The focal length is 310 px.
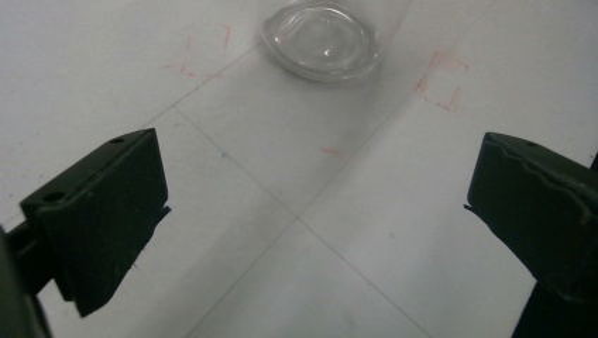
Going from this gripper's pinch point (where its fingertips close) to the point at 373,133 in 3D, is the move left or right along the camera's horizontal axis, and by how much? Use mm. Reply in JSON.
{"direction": "right", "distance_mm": 38}

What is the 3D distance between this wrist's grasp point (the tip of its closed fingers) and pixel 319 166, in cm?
5.6

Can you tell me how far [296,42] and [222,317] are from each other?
16.4 cm

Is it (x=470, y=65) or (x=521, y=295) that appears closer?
(x=521, y=295)

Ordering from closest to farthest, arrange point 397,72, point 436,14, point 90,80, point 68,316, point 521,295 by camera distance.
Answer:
point 68,316 → point 521,295 → point 90,80 → point 397,72 → point 436,14

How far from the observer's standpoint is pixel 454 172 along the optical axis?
171 millimetres

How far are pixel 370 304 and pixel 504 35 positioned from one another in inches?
8.60

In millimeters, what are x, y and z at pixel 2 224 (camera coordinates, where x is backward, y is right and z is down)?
(-135, -132, 25)

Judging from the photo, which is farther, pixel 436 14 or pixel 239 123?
pixel 436 14

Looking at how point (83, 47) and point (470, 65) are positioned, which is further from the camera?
point (470, 65)

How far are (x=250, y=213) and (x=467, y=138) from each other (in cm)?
13.5

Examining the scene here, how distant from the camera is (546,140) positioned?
0.189m

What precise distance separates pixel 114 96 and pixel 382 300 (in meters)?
0.175

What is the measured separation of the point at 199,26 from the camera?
0.643 feet

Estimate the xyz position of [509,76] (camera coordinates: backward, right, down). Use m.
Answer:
(-0.208, 0.144, -0.064)

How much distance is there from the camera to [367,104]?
0.184m

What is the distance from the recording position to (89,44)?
181 mm

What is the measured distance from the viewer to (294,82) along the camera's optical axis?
7.30 inches

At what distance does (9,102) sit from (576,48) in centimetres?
37.1

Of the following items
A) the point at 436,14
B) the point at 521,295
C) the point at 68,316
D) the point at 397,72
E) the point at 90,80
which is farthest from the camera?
the point at 436,14

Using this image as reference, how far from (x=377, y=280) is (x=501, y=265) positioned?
0.215 feet

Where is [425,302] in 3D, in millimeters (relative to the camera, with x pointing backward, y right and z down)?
(-140, 58, 61)

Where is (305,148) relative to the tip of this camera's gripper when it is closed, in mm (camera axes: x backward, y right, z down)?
(-59, -1, -7)

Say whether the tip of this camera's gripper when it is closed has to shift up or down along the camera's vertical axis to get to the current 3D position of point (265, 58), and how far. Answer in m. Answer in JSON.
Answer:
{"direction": "up", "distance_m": 0.065}

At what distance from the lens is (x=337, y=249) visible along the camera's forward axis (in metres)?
0.146

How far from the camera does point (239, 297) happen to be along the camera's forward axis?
0.132 meters

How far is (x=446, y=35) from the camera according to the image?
0.713ft
